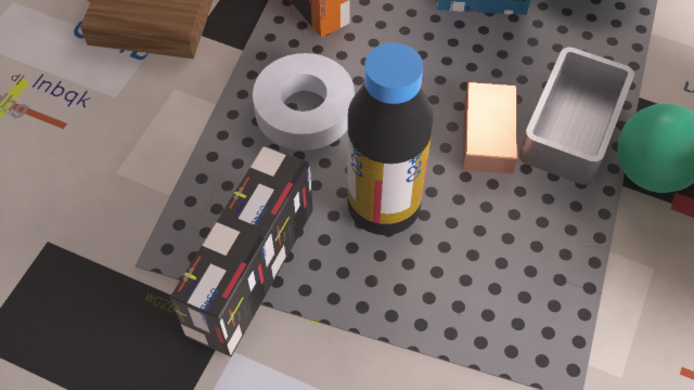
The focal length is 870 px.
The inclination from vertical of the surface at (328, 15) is 0°.
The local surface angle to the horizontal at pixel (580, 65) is 90°.
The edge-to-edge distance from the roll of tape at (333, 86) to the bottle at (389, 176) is 0.03 metres.
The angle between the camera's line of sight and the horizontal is 59°.
